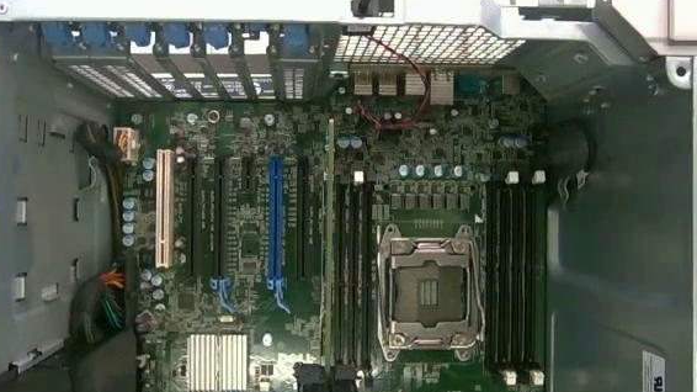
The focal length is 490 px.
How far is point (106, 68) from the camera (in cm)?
27.6
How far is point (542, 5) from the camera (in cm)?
23.5
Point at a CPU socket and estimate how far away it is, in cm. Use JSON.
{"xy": [426, 292], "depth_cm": 36.4}
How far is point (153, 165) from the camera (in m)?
0.358
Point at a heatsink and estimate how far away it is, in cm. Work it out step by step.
Position in the image: (218, 364)
Edge pixels: (186, 364), (248, 364)
Span in pixels = 248 - 186 = 62 px
Physical span ≈ 4.5 cm
Distance = focal length · physical span / span in pixels = 490 · 4.5 / 62 = 35.6 cm
